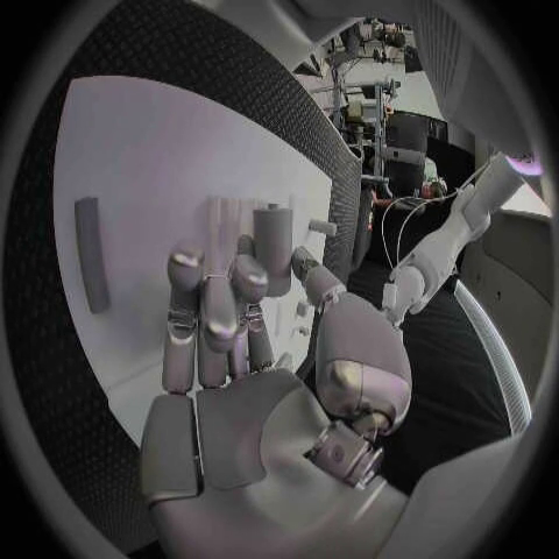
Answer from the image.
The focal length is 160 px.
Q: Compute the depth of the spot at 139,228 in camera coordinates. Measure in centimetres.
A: 8 centimetres
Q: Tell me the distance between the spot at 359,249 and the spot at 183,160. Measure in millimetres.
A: 1512 millimetres
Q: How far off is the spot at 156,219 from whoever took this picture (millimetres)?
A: 85 millimetres
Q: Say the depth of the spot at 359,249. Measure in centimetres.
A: 133 centimetres
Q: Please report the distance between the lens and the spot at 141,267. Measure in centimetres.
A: 8 centimetres
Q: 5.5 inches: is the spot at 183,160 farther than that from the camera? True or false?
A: false
